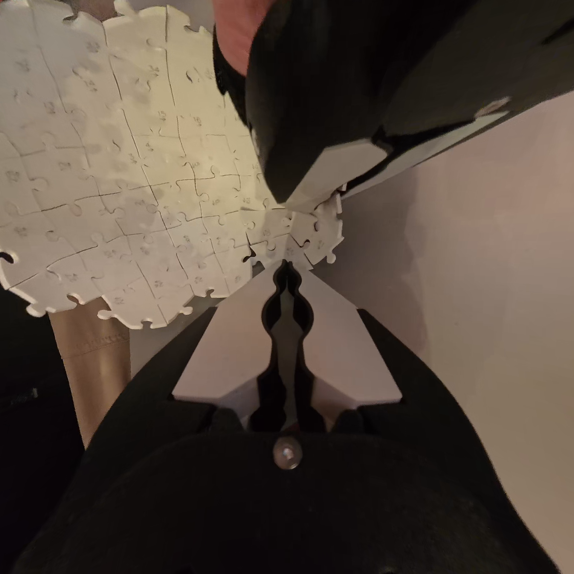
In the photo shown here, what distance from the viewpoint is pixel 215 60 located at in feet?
0.23

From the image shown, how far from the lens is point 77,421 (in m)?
0.21

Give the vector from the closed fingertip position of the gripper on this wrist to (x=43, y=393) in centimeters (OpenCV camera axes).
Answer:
(-20.9, 10.6, 5.4)

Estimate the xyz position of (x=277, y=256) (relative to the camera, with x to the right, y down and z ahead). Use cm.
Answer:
(-0.6, -2.0, 15.5)

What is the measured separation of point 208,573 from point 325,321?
67mm

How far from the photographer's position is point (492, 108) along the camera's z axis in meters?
0.05

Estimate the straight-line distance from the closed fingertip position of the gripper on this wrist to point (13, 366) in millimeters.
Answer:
240

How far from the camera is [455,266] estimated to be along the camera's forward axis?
12.7 centimetres

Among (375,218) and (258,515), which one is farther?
(375,218)

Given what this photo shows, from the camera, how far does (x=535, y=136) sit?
0.12 m

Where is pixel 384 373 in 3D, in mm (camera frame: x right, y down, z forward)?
(28, 25, 71)

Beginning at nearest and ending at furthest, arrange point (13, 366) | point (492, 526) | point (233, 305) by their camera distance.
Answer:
point (492, 526) < point (233, 305) < point (13, 366)

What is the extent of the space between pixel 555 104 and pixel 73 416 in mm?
394

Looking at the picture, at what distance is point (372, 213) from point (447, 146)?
54 millimetres

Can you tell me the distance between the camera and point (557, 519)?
109 millimetres

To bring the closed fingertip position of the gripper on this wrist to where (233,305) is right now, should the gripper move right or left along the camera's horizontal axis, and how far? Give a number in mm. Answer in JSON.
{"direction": "left", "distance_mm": 22}

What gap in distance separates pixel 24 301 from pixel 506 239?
0.36 m

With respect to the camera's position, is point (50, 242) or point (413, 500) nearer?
point (413, 500)

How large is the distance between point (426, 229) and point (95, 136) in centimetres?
17.6

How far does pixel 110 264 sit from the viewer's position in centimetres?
13.0

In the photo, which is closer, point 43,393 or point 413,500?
point 413,500

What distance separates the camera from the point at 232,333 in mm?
83

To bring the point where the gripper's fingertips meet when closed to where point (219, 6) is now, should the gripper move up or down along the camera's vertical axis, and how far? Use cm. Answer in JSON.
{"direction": "up", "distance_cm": 4.3}

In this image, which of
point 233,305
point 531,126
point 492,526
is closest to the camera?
point 492,526

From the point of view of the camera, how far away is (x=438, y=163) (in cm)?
13.2

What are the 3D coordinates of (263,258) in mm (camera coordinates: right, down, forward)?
(-15, -18, 157)

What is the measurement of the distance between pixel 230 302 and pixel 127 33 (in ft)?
0.39
